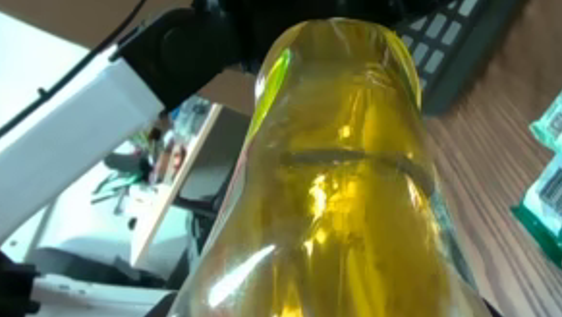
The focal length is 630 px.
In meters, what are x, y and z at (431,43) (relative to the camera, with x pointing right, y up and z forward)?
(0.162, 0.123, 0.654)

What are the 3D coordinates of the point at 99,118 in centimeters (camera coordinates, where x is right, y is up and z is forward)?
(-12.1, 2.7, 43.0)

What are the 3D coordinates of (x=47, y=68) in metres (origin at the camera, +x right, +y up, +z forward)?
(-0.922, 0.361, 2.535)

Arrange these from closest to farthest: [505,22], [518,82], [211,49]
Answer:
[211,49] < [518,82] < [505,22]

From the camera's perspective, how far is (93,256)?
2.720 m

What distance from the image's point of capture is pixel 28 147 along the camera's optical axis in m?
0.425

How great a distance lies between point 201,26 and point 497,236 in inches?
13.06

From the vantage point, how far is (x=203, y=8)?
43.9cm

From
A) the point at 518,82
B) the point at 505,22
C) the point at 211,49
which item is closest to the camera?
the point at 211,49

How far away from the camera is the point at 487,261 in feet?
1.873

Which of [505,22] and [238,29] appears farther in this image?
[505,22]

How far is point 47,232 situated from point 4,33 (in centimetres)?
81.9

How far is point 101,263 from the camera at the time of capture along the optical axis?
2.652 metres

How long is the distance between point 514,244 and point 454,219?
0.305 ft

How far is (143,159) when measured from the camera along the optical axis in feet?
8.143

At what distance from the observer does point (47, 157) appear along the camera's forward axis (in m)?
0.431

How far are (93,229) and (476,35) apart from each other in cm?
227.7

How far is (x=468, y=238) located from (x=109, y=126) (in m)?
0.358

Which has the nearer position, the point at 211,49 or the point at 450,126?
the point at 211,49

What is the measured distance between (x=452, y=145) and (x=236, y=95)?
416 millimetres

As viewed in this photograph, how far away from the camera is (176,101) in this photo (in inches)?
17.19

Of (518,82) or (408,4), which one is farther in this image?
(518,82)

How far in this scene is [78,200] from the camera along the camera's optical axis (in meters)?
2.620
